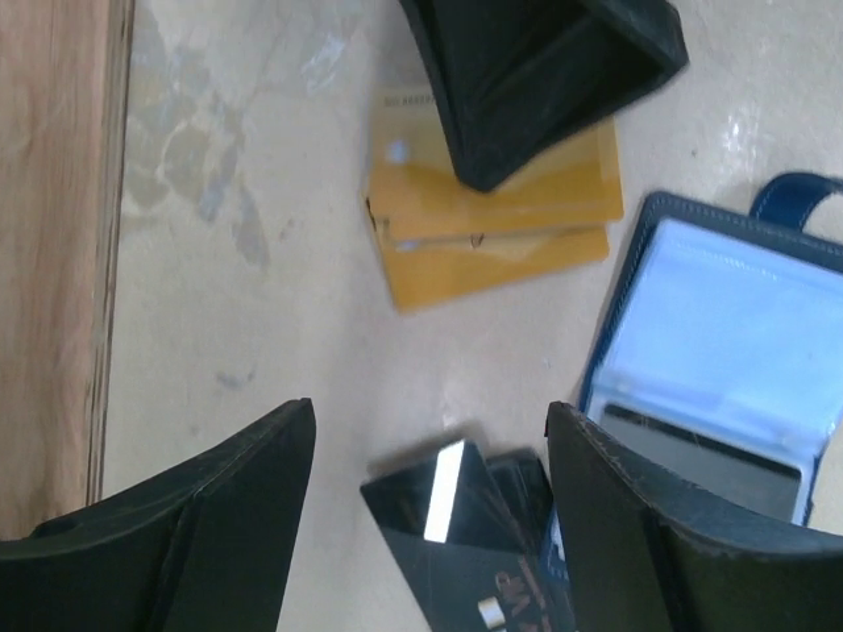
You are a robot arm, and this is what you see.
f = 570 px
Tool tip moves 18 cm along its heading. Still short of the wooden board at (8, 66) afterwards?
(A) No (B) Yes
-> A
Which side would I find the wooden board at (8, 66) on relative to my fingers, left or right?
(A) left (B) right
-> A
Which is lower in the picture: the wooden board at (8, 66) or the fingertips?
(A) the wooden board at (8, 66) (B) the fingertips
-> B
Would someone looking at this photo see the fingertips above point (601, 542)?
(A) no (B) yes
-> B
